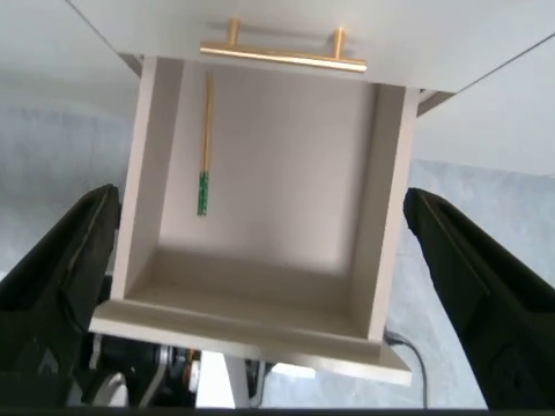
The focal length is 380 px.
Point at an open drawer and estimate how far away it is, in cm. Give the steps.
Position in the image: (250, 312)
Opposite edges: (124, 189), (397, 235)
Size in pixels = √((397 − 124)² + (235 − 189)²) = 277 px
Real size ≈ 35.1 cm
Distance = focal length × real size ÷ size in pixels = 380 × 35.1 ÷ 277 = 48.2 cm
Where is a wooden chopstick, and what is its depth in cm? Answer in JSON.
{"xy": [205, 146], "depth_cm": 61.4}
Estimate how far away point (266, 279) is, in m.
0.620
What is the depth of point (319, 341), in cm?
47.1
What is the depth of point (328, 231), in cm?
60.4
